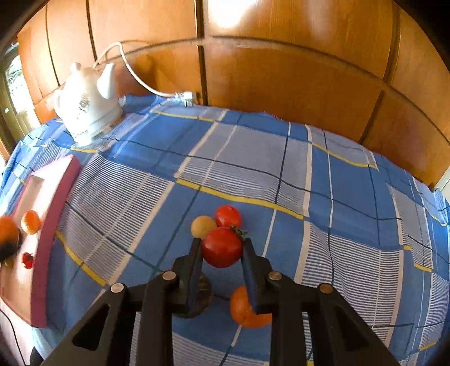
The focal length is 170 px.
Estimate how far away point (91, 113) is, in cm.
25.1
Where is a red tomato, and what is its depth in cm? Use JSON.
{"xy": [221, 247], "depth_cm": 10.2}
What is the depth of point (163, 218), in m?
0.19
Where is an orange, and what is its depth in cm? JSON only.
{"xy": [241, 310], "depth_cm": 10.8}
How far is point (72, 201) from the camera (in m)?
0.19
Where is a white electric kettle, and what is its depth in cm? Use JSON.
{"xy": [88, 105], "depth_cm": 23.6}
